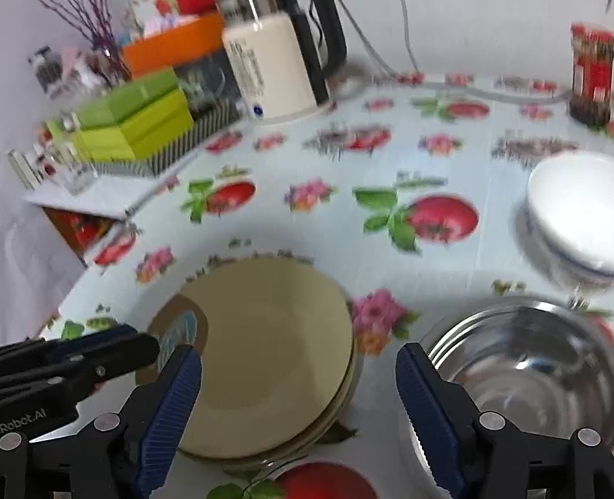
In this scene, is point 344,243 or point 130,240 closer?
point 344,243

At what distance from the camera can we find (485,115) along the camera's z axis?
0.427m

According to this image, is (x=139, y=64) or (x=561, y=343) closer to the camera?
(x=561, y=343)

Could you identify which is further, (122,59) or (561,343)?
(122,59)

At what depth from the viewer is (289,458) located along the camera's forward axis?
18.6 centimetres

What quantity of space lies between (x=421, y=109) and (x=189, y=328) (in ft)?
1.427

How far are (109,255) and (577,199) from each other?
49.6cm

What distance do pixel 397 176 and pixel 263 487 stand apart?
311mm

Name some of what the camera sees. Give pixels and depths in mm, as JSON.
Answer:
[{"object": "steel bowl", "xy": [535, 373], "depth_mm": 174}]

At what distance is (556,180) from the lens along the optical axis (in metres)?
0.205

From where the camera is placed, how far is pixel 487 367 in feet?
0.615

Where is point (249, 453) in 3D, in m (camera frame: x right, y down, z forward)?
(-0.029, 0.107, 0.164)

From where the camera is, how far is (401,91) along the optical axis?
1.819 feet

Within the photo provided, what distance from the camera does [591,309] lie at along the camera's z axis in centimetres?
19.1

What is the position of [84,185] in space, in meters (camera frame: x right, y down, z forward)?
(-0.473, -0.139, 0.651)

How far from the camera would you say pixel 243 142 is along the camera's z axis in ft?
1.764

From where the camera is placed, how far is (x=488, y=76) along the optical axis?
1.745ft

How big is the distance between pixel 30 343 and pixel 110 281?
0.681ft
